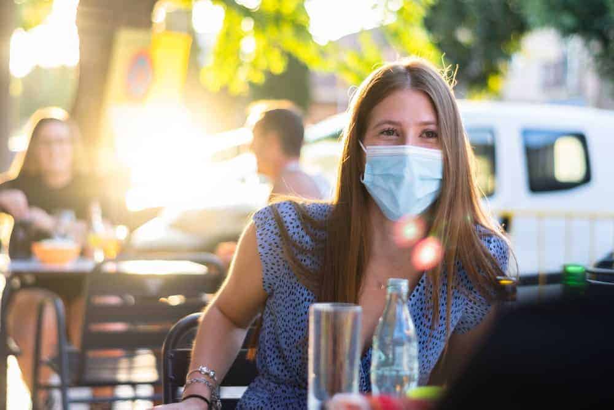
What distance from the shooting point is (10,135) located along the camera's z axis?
11.5 meters

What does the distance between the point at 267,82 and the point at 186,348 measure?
3074 cm

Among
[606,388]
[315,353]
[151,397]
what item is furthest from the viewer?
[151,397]

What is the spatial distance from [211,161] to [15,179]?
6.33m

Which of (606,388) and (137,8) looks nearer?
(606,388)

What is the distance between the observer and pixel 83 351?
4.42 m

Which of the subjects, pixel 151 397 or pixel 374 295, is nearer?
pixel 374 295

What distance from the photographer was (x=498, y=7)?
72.6ft

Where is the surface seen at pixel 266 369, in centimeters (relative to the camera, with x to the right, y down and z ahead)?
(-11, 43, 247)

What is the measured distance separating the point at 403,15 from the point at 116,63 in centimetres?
454

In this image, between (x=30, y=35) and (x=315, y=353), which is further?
(x=30, y=35)

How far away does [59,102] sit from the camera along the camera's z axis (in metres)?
62.2

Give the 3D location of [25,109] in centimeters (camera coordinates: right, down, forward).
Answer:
(-1809, -611, 6144)

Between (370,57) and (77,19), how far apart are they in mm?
5165

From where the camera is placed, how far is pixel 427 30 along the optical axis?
22828 millimetres

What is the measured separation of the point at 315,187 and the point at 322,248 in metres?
3.64

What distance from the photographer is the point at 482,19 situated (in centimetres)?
2225

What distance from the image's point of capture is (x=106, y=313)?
4.39m

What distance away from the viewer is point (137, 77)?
31.5 feet

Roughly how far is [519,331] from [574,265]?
1.27 m

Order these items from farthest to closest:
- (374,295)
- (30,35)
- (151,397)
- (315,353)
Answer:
1. (30,35)
2. (151,397)
3. (374,295)
4. (315,353)

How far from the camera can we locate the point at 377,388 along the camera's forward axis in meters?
1.77

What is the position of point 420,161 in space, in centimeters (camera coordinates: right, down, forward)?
(29, -11, 243)
